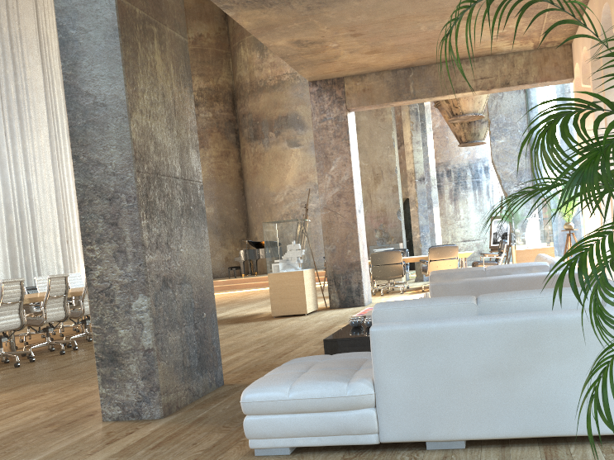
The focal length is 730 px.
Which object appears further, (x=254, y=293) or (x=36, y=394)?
(x=254, y=293)

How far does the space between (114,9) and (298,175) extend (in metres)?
21.6

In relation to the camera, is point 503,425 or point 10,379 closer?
point 503,425

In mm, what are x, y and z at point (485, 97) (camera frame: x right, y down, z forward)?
(3952, -2912, 16178)

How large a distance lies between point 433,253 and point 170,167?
9.31 metres

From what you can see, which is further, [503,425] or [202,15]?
[202,15]

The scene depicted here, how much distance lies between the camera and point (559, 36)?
10.9 metres

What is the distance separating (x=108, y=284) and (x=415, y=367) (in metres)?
2.36

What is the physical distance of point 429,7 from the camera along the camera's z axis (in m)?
9.09

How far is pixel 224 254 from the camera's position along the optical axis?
27917mm

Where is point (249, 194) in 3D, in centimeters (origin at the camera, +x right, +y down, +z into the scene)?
(-214, -132, 2789)

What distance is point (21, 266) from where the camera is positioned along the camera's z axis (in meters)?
17.1

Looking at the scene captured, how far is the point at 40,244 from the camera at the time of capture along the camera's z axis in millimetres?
17905

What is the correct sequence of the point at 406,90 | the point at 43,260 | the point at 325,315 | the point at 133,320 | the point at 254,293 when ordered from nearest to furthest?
the point at 133,320 < the point at 325,315 < the point at 406,90 < the point at 43,260 < the point at 254,293

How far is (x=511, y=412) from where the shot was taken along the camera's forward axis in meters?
3.29

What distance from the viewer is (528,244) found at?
2806cm

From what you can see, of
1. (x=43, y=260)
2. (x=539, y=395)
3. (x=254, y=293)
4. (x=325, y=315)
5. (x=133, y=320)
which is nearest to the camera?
(x=539, y=395)

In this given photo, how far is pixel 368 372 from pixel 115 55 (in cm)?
269

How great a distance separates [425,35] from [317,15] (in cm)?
194

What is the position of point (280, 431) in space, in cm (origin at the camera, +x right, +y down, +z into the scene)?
(-13, 101, 357)

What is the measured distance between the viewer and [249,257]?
82.5 feet

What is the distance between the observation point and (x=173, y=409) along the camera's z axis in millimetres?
4932

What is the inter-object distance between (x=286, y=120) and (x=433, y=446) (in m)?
23.7
